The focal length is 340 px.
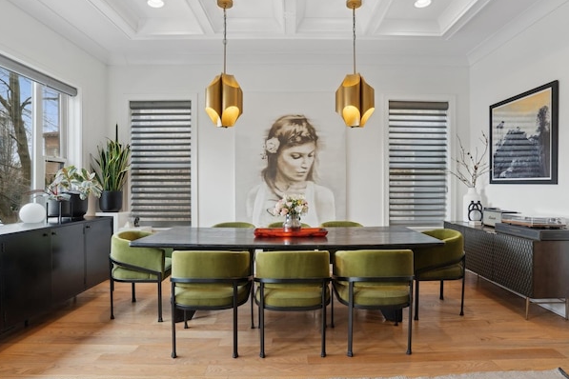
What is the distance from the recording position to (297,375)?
2329 millimetres

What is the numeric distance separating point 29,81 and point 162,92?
1.68 m

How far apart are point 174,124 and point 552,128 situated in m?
4.73

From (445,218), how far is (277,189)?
2607mm

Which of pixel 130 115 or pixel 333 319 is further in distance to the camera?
pixel 130 115

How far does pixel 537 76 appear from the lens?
375 centimetres

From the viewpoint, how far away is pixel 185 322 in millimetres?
3125

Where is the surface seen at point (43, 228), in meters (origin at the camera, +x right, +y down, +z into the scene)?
(-2.26, 0.36, 3.18)

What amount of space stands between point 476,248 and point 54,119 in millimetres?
5504

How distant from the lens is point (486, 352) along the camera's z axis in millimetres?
2663

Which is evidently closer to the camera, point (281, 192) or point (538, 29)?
point (538, 29)

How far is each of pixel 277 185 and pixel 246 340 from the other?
252 cm

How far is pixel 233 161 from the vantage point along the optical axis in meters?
5.07

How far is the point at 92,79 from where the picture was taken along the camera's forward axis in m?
4.85

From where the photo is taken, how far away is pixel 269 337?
2912mm

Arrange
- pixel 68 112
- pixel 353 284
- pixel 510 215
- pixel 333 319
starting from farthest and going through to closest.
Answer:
pixel 68 112 > pixel 510 215 > pixel 333 319 > pixel 353 284

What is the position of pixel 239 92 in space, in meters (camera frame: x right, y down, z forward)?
(-0.43, -0.94, 3.29)

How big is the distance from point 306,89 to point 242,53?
41.6 inches

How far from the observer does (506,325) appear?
3173 mm

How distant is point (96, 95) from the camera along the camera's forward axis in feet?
16.2

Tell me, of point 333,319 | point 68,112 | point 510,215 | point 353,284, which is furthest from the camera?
point 68,112

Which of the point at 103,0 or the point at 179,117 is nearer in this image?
the point at 103,0

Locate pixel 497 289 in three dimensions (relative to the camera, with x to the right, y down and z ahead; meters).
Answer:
(2.62, 1.24, 4.20)
